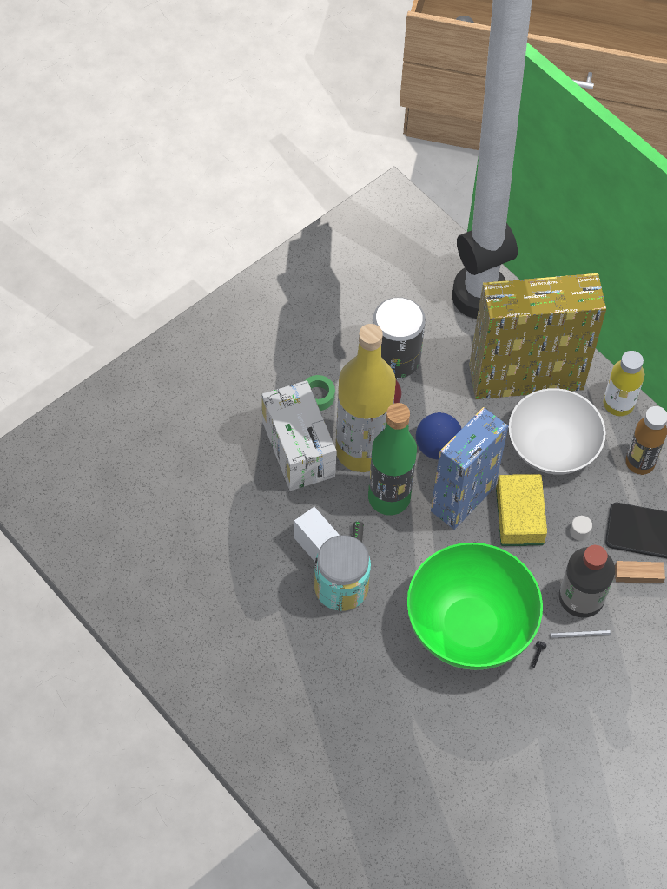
| dist the ball @ (436,433) to the bottle @ (624,384) | 0.28 m |
| depth of the bottle @ (624,384) | 2.52 m |
| the ball @ (436,433) z-depth | 2.50 m |
| the bowl @ (474,606) camera distance | 2.43 m |
| the surface at (346,554) depth value | 2.37 m |
| camera-to-surface at (115,644) distance | 2.40 m |
| the surface at (338,221) depth (from camera) | 2.75 m |
